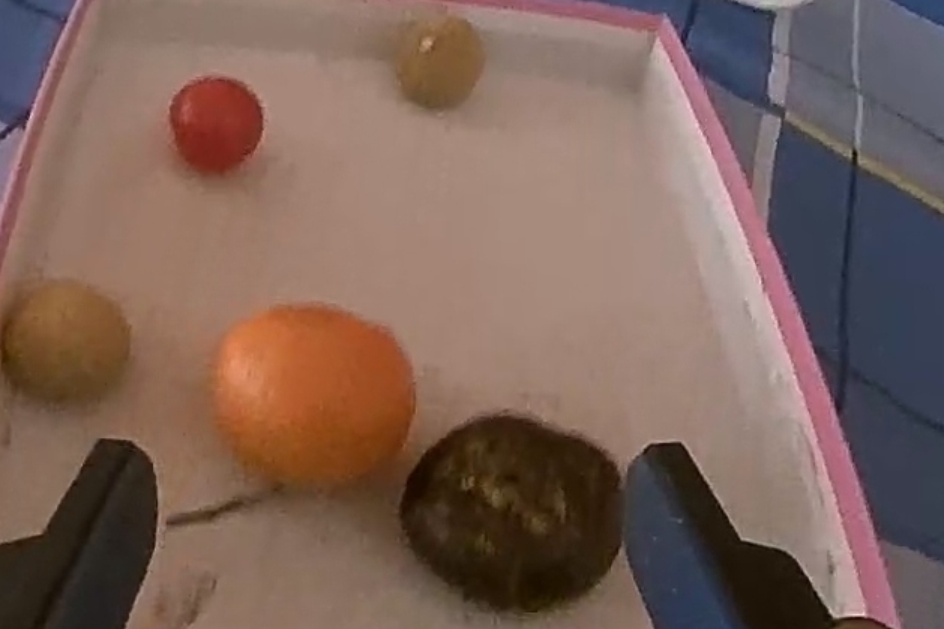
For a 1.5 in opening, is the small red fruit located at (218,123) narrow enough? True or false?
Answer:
True
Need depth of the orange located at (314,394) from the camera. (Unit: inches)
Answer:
7 in
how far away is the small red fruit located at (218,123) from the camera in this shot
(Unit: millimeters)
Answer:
247 mm
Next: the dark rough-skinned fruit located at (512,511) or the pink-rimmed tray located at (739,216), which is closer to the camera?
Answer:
The dark rough-skinned fruit
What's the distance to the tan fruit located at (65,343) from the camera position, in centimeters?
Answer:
19 cm
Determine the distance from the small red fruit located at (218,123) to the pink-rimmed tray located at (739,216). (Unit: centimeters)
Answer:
14 cm
